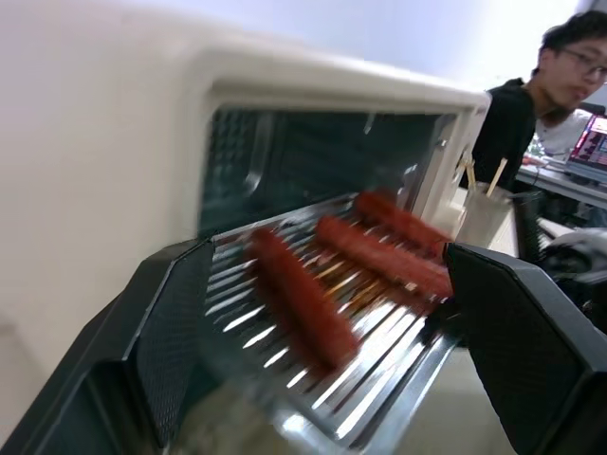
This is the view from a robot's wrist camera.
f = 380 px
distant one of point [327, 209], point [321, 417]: point [327, 209]
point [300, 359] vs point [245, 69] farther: point [300, 359]
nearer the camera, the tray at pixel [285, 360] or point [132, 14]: point [132, 14]
